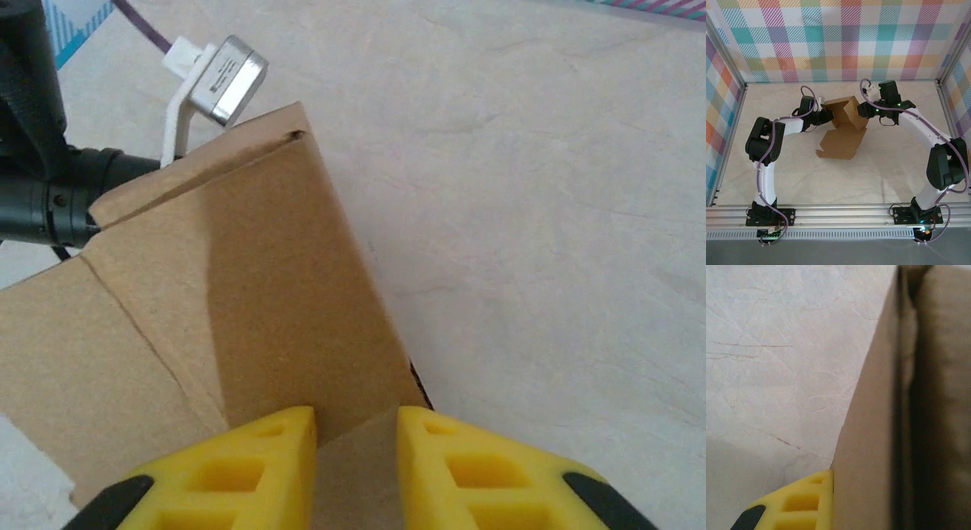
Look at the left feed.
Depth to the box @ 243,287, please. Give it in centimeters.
8.6

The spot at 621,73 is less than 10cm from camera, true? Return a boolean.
false

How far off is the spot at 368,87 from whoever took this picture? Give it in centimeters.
38.2

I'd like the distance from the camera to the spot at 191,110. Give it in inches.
8.9

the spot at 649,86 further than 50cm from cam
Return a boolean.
false

